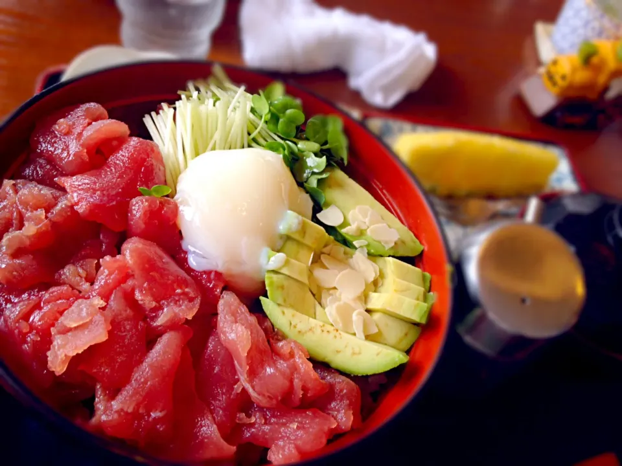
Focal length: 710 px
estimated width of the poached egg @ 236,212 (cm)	5.3
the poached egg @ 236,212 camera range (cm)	27.3
